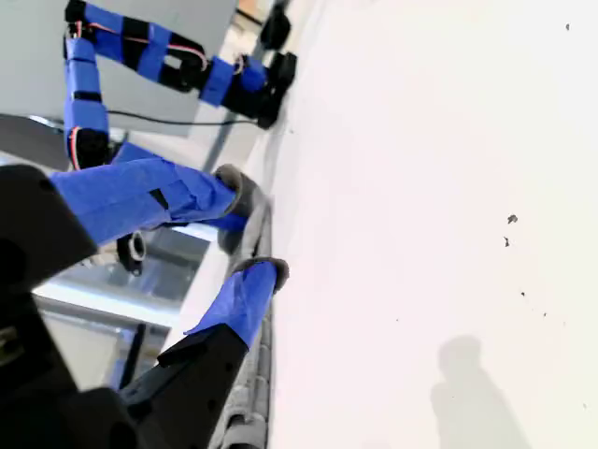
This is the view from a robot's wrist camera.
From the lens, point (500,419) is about 0.14 m away.
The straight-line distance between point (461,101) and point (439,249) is 0.08 m.
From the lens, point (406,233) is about 0.22 m away.
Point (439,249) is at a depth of 0.19 m.
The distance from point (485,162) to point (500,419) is 0.10 m.
